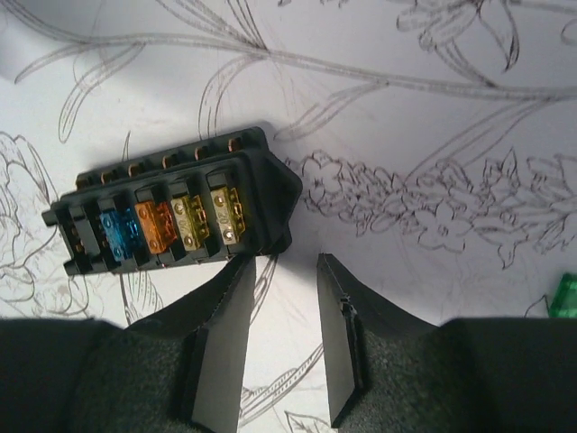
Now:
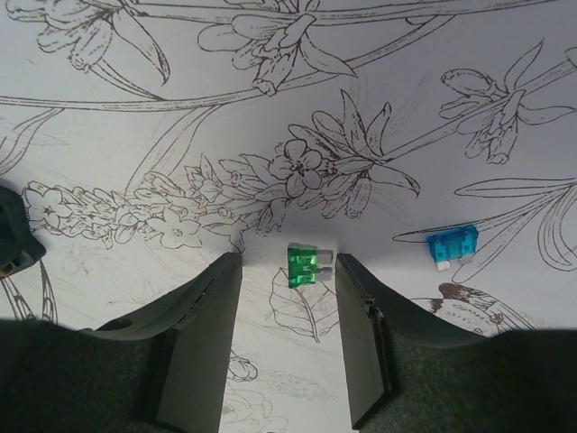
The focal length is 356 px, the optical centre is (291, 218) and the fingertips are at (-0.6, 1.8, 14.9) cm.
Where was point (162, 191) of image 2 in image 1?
[448, 182]
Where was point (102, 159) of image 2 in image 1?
[401, 139]
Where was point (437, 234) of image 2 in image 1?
out of view
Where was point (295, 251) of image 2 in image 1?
[575, 278]
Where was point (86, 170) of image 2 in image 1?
[377, 148]
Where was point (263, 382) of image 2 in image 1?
out of view
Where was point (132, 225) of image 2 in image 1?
[397, 215]
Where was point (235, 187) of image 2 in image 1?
[533, 190]
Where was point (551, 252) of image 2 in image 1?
out of view
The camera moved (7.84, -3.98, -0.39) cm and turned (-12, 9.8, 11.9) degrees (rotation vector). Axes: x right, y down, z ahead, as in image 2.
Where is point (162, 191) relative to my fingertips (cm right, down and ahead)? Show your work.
In image 1: (448, 182)
Lens distortion: small
Corrected for the turn = (448, 182) rotated by (12, -9.8, -11.9) degrees = (368, 83)
Disparity in x = 368 − 162 = 206 px
Pixels from centre = 368 − 291 = 77 px
Depth = (focal length × move right − pixels from centre × move ahead) / disparity = (356 × 7.84 − 77 × (-0.39)) / 206 = (2791.04 − (-30.03)) / 206 = 2821.07 / 206 = 13.7 cm
Right of the camera = (x − centre x) × depth / focal length = (162 − 291) × 13.7 / 356 = -5.0 cm
Down from the camera = (y − centre y) × depth / focal length = (191 − 218) × 13.7 / 356 = -1.0 cm
Offset = (right, down, depth) − fingertips = (-5.0, -1.0, 13.7) − (-0.6, 1.8, 14.9) = (-4.4, -2.8, -1.2) cm
Between the fingers? no
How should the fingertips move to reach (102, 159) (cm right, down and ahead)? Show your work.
In image 1: (401, 139)
Lens distortion: small
Corrected for the turn = (401, 139) rotated by (12, -9.8, -11.9) degrees = (316, 44)
Disparity in x = 316 − 102 = 214 px
Pixels from centre = 316 − 291 = 25 px
Depth = (focal length × move right − pixels from centre × move ahead) / disparity = (356 × 7.84 − 25 × (-0.39)) / 214 = (2791.04 − (-9.75)) / 214 = 2800.79 / 214 = 13.1 cm
Right of the camera = (x − centre x) × depth / focal length = (102 − 291) × 13.1 / 356 = -7.0 cm
Down from the camera = (y − centre y) × depth / focal length = (159 − 218) × 13.1 / 356 = -2.2 cm
Offset = (right, down, depth) − fingertips = (-7.0, -2.2, 13.1) − (-0.6, 1.8, 14.9) = (-6.4, -4.0, -1.8) cm
Between the fingers? no
